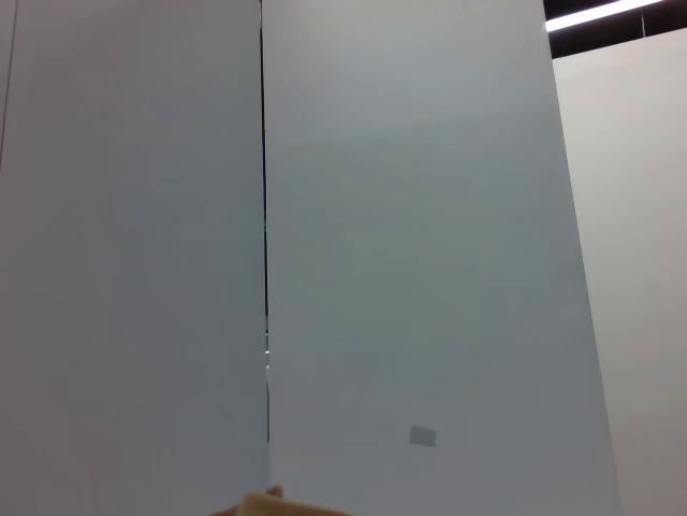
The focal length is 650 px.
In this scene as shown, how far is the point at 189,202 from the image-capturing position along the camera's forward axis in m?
0.770

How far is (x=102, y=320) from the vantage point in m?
0.621

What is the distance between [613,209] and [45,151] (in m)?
1.817

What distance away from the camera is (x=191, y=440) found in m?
0.703

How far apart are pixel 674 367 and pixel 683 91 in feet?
2.843

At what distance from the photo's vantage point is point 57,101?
0.618 meters

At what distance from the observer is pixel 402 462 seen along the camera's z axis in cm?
75.1

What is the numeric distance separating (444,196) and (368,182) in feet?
0.351

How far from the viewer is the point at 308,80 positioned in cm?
94.7

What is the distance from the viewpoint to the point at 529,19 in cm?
82.8

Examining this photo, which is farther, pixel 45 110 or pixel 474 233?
pixel 474 233

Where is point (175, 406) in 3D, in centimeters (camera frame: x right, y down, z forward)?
(-16.9, 15.3, 68.9)

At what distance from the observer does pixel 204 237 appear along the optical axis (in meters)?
0.784

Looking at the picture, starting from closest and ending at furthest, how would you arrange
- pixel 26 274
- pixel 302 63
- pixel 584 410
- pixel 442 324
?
1. pixel 26 274
2. pixel 584 410
3. pixel 442 324
4. pixel 302 63

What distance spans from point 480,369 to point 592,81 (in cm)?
181.5

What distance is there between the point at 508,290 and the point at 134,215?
421 mm

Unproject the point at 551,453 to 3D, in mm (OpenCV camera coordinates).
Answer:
(225, 202, 693)

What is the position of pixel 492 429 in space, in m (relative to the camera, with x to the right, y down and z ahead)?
(0.171, 0.185, 0.721)

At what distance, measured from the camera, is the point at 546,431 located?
700 mm

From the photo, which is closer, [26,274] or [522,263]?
[26,274]

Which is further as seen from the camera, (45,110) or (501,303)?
(501,303)

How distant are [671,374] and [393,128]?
54.04 inches

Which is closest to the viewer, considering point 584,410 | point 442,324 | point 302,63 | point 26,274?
point 26,274
